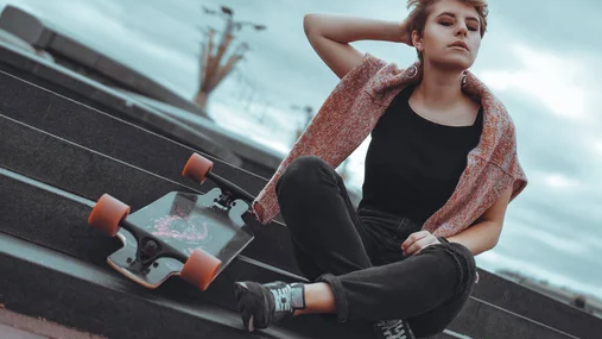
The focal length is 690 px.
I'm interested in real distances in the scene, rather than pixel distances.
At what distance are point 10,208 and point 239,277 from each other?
1006mm

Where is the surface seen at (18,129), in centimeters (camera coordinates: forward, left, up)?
(316, 131, 19)

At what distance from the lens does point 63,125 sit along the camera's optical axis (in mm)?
3895

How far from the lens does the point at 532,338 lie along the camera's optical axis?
182 inches

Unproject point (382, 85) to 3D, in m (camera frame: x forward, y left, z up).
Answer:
(3.28, -0.39, 0.40)

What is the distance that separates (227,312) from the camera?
113 inches

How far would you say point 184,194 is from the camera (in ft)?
10.8

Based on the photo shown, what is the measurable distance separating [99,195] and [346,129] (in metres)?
1.21

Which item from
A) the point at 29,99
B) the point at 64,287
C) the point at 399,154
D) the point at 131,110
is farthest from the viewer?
the point at 131,110

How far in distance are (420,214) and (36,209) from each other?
1.66m

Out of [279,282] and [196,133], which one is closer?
[279,282]

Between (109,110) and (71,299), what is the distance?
9.85 feet

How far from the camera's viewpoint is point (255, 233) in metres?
3.45

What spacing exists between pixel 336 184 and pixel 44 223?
1205 millimetres

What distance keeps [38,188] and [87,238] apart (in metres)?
0.28

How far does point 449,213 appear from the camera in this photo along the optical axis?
3.04 m

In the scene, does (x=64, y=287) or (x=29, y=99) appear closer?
(x=64, y=287)

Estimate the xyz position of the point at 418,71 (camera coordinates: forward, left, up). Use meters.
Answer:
(3.36, -0.57, 0.47)

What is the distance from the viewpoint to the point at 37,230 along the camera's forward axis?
9.11 feet

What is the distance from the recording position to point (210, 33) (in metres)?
21.7

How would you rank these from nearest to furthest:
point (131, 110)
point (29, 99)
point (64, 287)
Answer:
1. point (64, 287)
2. point (29, 99)
3. point (131, 110)

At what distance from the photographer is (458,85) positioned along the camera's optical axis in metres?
3.26

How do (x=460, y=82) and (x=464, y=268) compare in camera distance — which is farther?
(x=460, y=82)
